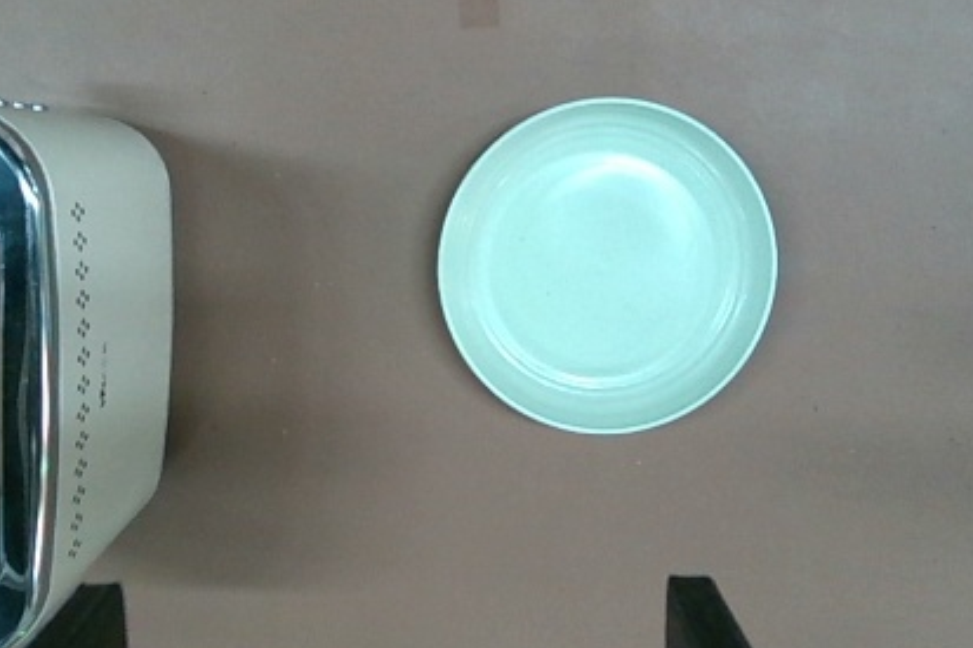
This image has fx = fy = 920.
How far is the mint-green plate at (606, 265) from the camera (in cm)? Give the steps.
True size ≈ 20.3 cm
Edge pixels: (488, 147), (726, 386)
Apparent size = √((726 - 488)² + (386 - 147)²) = 337 px
Depth = focal length × true size / apparent size = 920 × 20.3 / 337 = 55.4 cm
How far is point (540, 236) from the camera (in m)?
0.550
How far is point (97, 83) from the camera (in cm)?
54.6
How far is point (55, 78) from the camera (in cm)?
54.6
